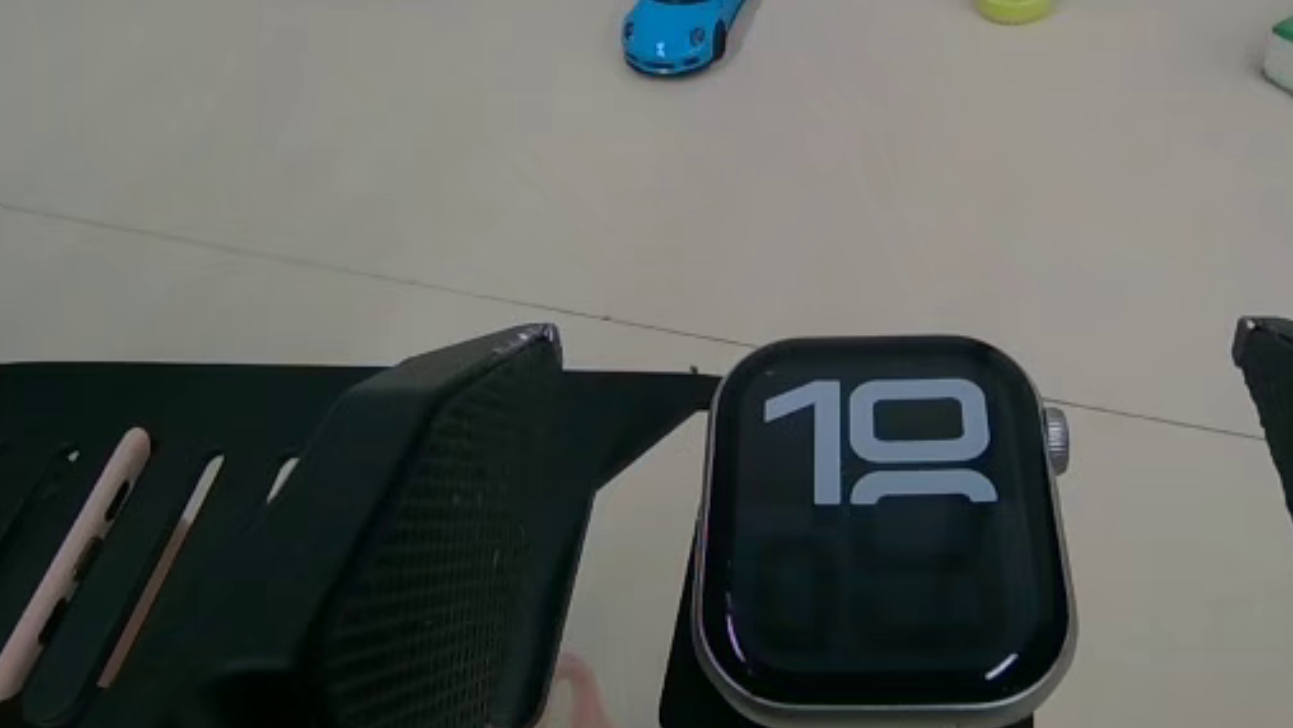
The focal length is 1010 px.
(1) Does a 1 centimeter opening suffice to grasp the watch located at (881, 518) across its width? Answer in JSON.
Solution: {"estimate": false}
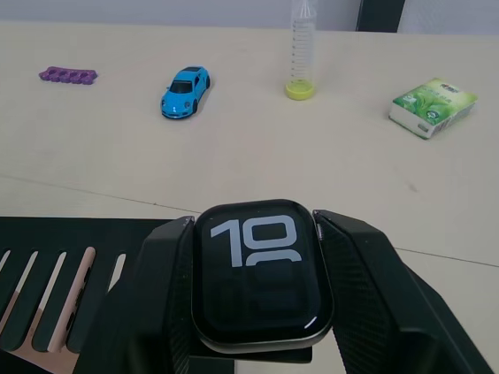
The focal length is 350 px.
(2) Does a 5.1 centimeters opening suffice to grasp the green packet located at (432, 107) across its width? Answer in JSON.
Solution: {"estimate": false}
